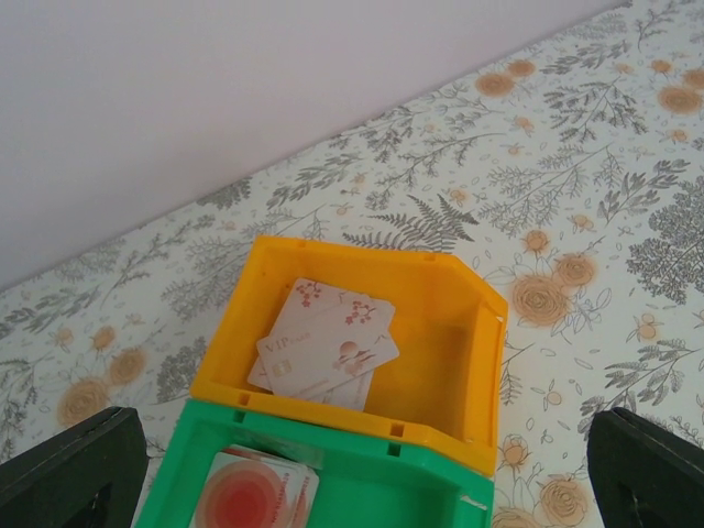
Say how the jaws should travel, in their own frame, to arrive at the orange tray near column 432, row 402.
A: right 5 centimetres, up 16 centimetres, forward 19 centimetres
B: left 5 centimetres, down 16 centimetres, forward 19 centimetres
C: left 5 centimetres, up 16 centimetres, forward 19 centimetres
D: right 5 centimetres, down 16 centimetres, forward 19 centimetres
D
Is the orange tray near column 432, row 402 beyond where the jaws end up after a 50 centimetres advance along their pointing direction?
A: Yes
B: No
B
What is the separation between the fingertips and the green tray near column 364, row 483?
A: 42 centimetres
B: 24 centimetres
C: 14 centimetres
B
